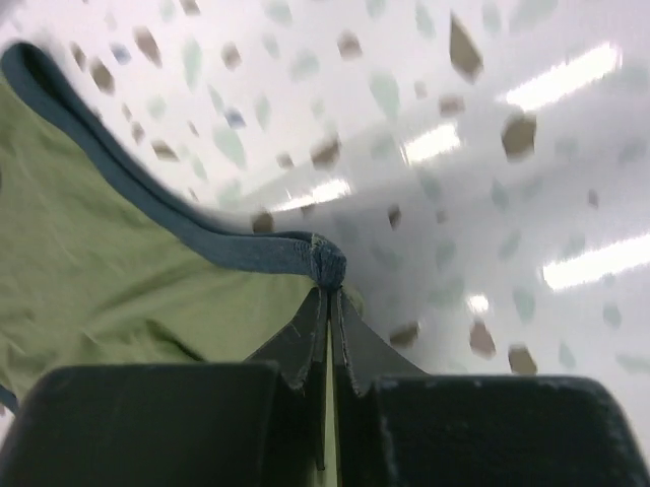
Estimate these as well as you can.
Query: Which sits in front relative to the camera, the surface at column 625, row 305 or the surface at column 69, row 329?
Result: surface at column 625, row 305
Query: Distance, the surface at column 626, row 289 to the surface at column 625, row 305 (mm)?
Result: 8
Query: What's the distance to the surface at column 532, row 255 from the camera position (mm)?
Result: 187
Query: How far are the surface at column 517, row 279 and the surface at column 401, row 177 from each other (mm)?
Result: 75
Query: How far off is the surface at column 532, row 255 from the surface at column 69, row 329 (mm)?
Result: 325
Query: I'd like the distance from the camera to the surface at column 356, row 54. [mm]
Result: 189
